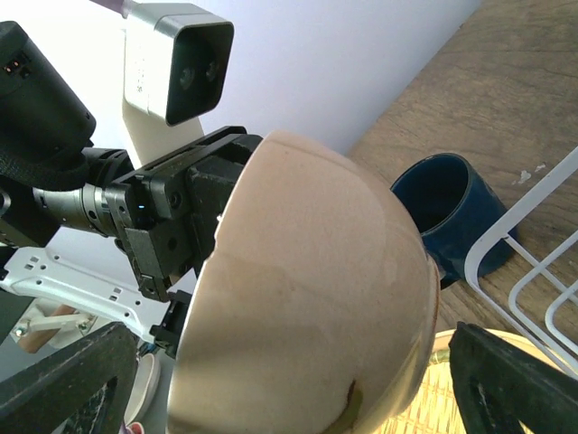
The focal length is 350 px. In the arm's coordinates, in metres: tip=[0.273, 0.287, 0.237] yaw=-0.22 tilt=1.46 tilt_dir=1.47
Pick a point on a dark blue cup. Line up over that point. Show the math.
Dark blue cup: at (424, 187)
Going straight down, the gripper lands at: (293, 344)
Offset right in the image ≈ 0.024 m
Offset up in the image ≈ 0.245 m
Image right, in the arm's axes = (cos(yaw), sin(yaw)) = (cos(-0.22), sin(-0.22)) = (0.976, -0.218)
Image up, in the arm's axes = (-sin(yaw), cos(yaw)) = (0.218, 0.976)
Move = offset right * image right + offset up * image up = 0.024 * (0.976, -0.218) + 0.245 * (0.218, 0.976) = (0.077, 0.234) m
Goal = tip + move = (0.273, 0.287) + (0.077, 0.234) = (0.350, 0.521) m
Distance to move = sqrt(0.077^2 + 0.234^2) = 0.246 m
Lined up to begin with (within 0.02 m)? 0.246 >= 0.02, so no
